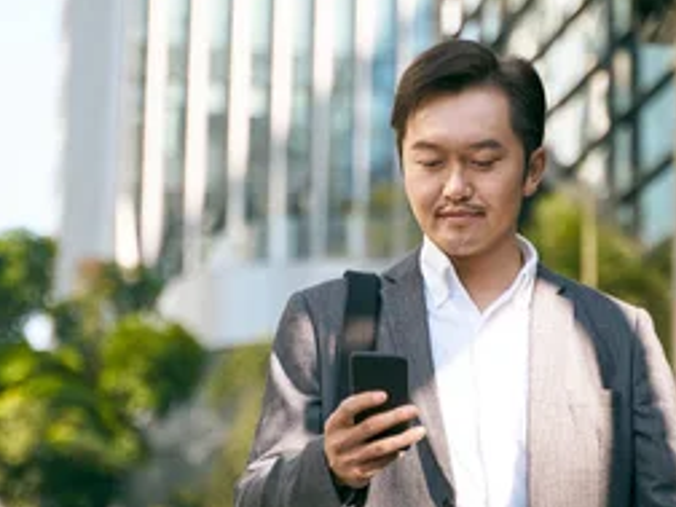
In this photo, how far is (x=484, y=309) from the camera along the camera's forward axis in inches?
148

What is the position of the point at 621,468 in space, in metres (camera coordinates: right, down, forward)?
(0.39, 0.30, 3.64)

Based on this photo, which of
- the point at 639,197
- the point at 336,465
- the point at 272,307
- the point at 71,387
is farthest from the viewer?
the point at 272,307

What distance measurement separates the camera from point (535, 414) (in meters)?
3.59

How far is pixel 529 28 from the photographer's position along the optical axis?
1548 inches

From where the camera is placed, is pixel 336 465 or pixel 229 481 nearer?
pixel 336 465

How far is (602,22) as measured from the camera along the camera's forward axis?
34547mm

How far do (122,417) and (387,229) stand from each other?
9.25 meters

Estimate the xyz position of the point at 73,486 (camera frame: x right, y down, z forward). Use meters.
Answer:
(-4.46, 3.94, 44.51)

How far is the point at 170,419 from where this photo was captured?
1849 inches

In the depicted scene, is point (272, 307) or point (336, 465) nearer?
point (336, 465)

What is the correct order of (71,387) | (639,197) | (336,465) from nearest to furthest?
1. (336,465)
2. (639,197)
3. (71,387)

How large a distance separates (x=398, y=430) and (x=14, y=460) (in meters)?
40.7

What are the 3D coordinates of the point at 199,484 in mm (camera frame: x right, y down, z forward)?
(-2390, 3991, 45674)

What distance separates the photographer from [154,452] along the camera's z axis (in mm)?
46048

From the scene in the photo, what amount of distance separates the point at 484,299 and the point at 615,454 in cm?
31

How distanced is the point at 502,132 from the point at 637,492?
534 millimetres

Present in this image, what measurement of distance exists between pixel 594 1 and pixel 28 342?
617 inches

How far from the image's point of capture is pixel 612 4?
33.7m

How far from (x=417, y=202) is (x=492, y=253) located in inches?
6.2

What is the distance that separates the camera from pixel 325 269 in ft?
199

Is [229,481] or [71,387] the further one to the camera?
[71,387]

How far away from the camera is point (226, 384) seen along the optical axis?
36087 millimetres
